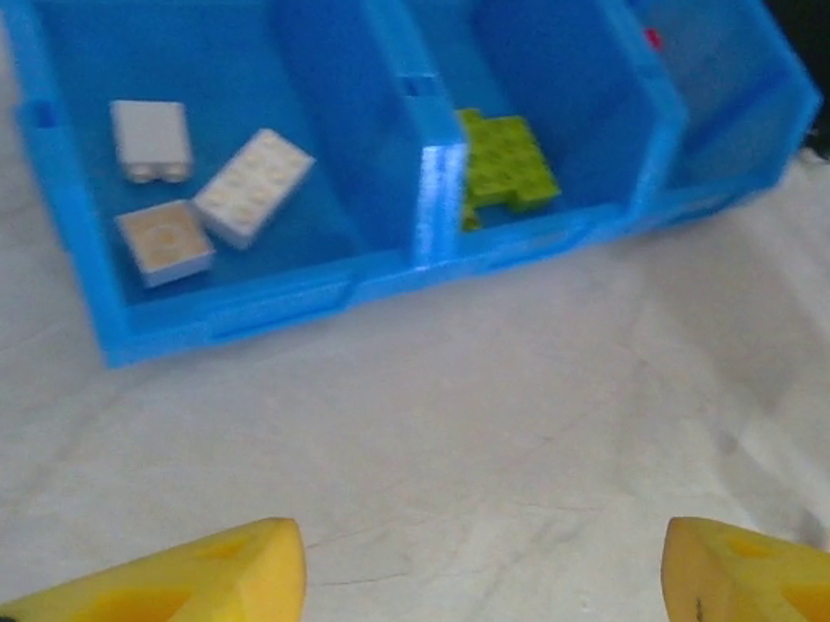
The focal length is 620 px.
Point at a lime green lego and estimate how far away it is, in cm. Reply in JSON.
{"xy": [509, 175], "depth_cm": 40.1}
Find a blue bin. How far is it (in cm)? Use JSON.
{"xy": [753, 101], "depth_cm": 45.2}
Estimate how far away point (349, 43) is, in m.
0.308
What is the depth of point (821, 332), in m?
0.509
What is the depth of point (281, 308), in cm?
29.0
